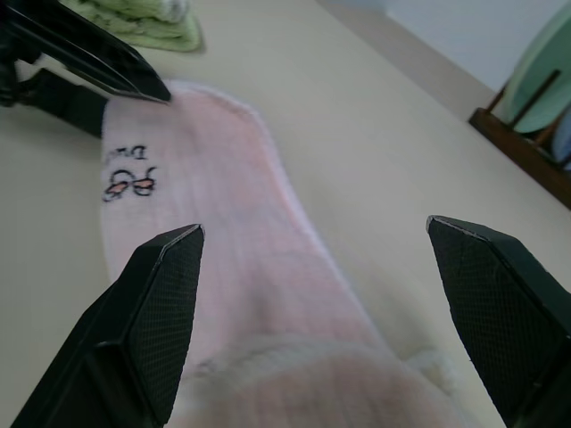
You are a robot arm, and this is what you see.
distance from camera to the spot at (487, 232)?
Roughly 7.9 centimeters
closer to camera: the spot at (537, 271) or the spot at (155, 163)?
The spot at (537, 271)
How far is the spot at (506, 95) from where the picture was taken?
Roughly 42.0 centimeters
